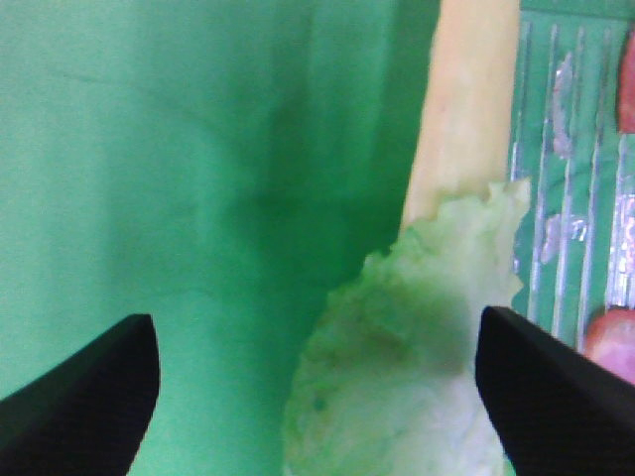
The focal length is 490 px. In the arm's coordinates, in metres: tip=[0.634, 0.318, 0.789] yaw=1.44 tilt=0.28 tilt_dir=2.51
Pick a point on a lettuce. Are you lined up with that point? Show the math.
Lettuce: pixel (384, 402)
Where the gripper would land: (315, 344)
Gap right in the picture ≈ 0.017 m
Gap up in the picture ≈ -0.014 m
Picture right, in the arm's axes = (cos(yaw), sin(yaw)) = (cos(1.44), sin(1.44)) = (0.130, 0.991)
Picture up, in the arm's axes = (-sin(yaw), cos(yaw)) = (-0.991, 0.130)
Move = gap right × picture right + gap up × picture up = 0.017 × (0.130, 0.991) + (-0.014) × (-0.991, 0.130) = (0.016, 0.015) m
New position = tip + move = (0.634, 0.318) + (0.016, 0.015) = (0.650, 0.333) m
Distance to move = √(0.016² + 0.015²) = 0.022 m
Lined up (within 0.02 m)? 0.022 ≥ 0.02, so no
